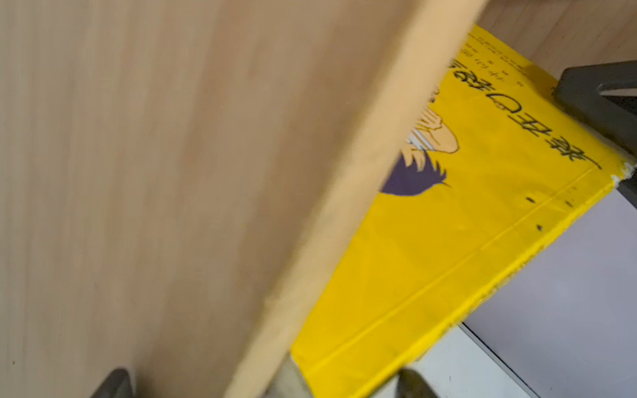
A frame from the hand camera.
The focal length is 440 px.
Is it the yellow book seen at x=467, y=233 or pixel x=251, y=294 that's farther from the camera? Probably the yellow book seen at x=467, y=233.
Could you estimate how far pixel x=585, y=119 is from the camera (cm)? The depth is 21.1 centimeters.
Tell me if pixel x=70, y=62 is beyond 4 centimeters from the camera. Yep.
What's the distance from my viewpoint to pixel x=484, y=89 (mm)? I'd estimate 209 millimeters.
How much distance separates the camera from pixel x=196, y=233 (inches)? Approximately 2.7 inches.
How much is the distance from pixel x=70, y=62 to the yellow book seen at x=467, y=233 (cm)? Roughly 10.8 centimeters in a straight line.
